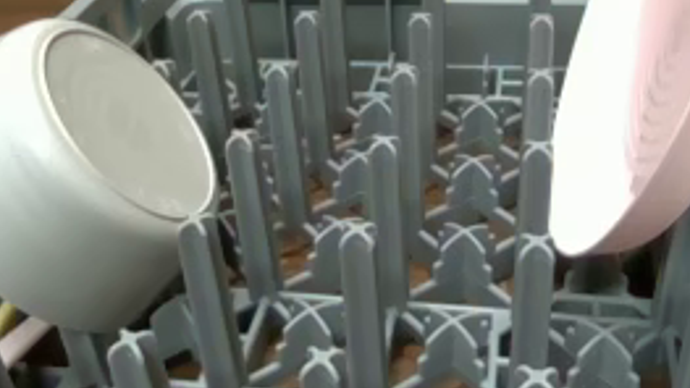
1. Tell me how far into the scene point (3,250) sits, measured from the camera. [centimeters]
26.8cm.
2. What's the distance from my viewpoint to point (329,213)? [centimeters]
40.4cm.
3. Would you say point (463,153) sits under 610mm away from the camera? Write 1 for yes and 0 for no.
1
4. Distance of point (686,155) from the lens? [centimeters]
23.9cm.
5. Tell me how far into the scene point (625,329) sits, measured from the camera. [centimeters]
30.8cm.
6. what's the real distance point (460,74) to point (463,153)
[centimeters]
8.0cm.
